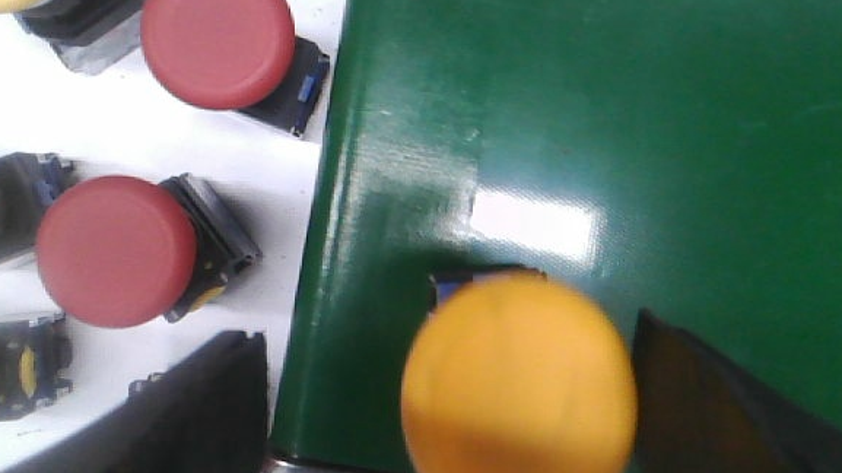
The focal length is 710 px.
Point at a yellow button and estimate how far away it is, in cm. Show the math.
Pixel: (518, 399)
Edge pixels: (405, 429), (634, 383)
Apparent span = sqrt((634 - 405)**2 + (429 - 383)**2) = 234 px
Actual span ~ 3.9 cm
Depth = focal length * actual span / apparent span = 710 * 3.9 / 234 = 11.8 cm
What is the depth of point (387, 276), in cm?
18.8
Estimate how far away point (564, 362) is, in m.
0.12
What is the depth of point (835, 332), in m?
0.19
